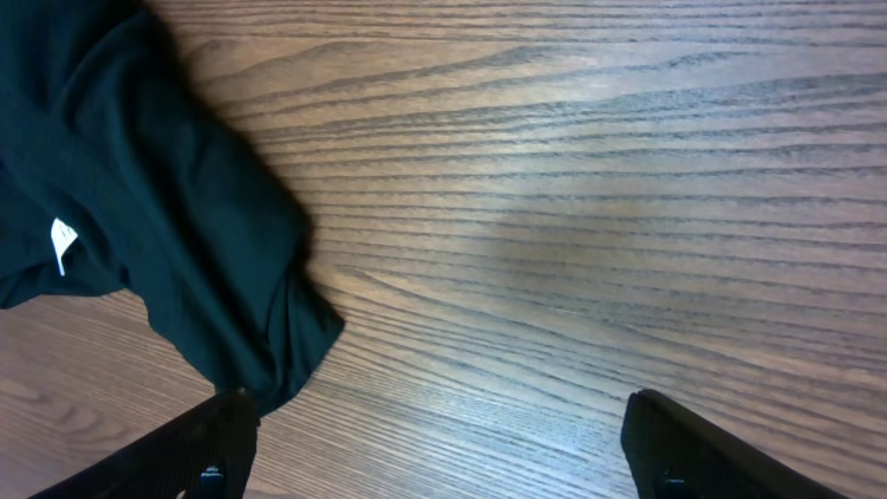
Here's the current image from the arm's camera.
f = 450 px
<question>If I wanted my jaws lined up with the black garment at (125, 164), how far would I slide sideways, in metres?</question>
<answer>0.167 to the left</answer>
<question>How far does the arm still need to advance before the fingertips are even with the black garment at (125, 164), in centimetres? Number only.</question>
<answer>16.0</answer>
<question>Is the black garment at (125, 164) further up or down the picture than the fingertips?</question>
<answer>up</answer>
